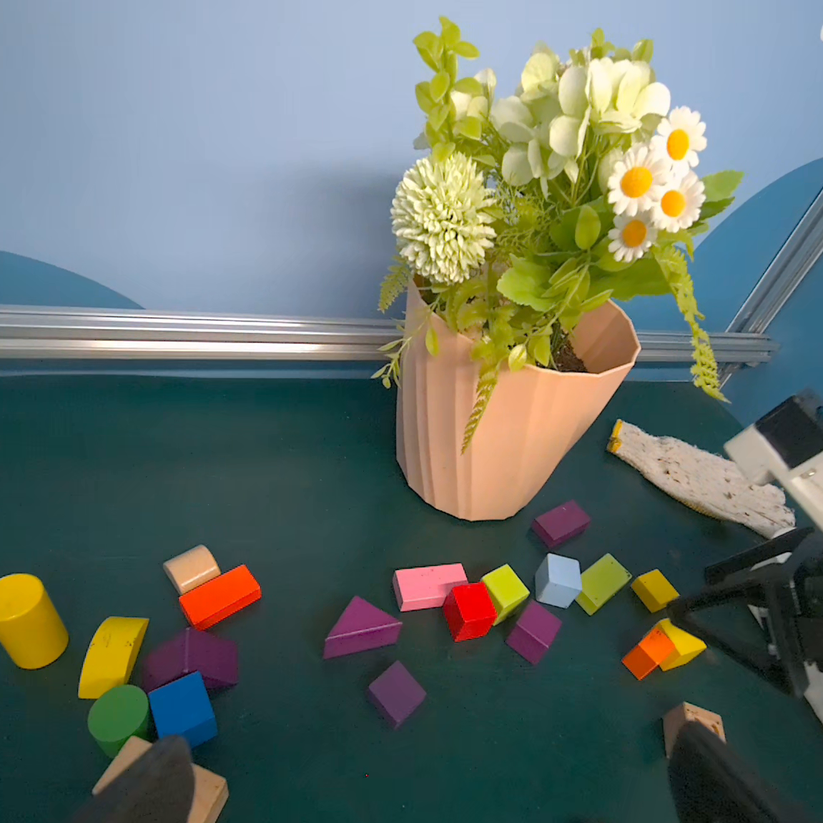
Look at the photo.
Which way should the wrist shift in the image, left or right, to go from hovering above the purple brick located at (201, 653) to hovering above the flowerpot? -> right
If the camera image is displayed rotated a half-turn, which side, left or right, would the purple brick located at (201, 653) be on relative to the flowerpot? -> right
